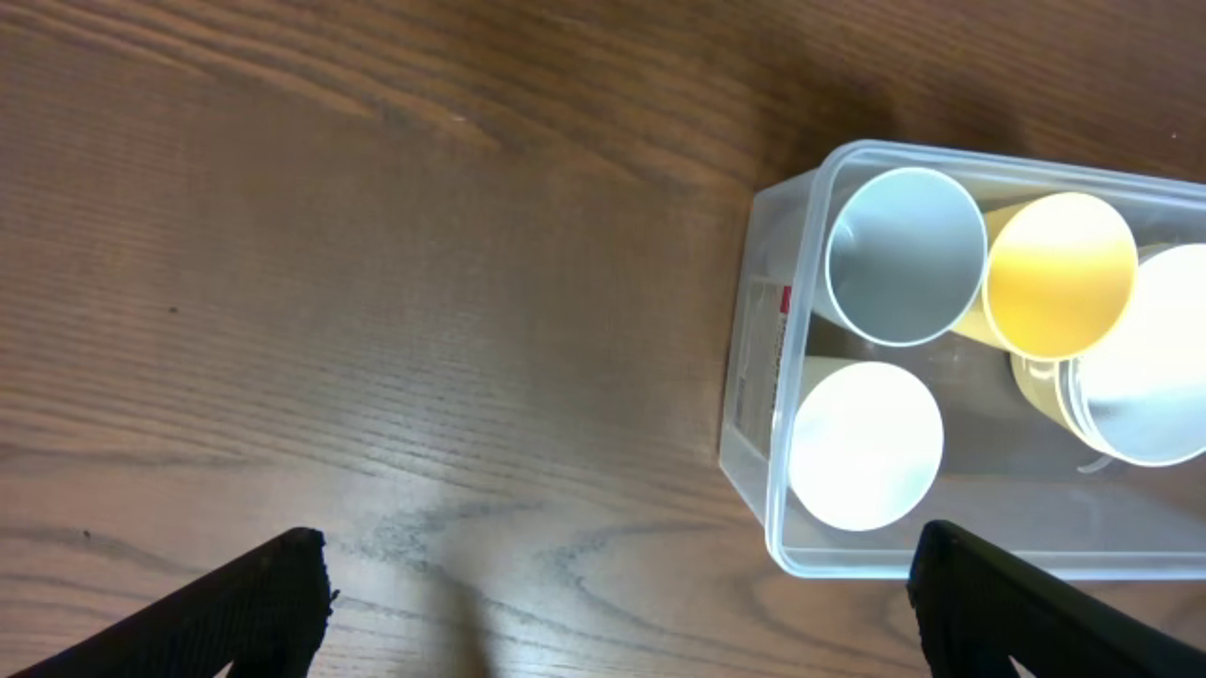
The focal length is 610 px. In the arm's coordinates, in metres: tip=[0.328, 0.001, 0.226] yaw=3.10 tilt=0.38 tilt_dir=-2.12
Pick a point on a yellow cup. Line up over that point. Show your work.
Yellow cup: pixel (1058, 289)
Where the gripper would land: (521, 346)
Gap right in the image ≈ 0.256 m
Gap up in the image ≈ 0.035 m
Image right, in the arm's axes = (cos(yaw), sin(yaw)) = (cos(3.10), sin(3.10)) = (-0.999, 0.042)
Image up, in the arm's axes = (-sin(yaw), cos(yaw)) = (-0.042, -0.999)
Move = gap right × image right + gap up × image up = 0.256 × (-0.999, 0.042) + 0.035 × (-0.042, -0.999) = (-0.257, -0.024) m
New position = tip + move = (0.328, 0.001) + (-0.257, -0.024) = (0.071, -0.023) m
Length of the move = √((-0.257)² + (-0.024)²) = 0.258 m
Lined up already (within 0.02 m)? 0.258 ≥ 0.02, so no
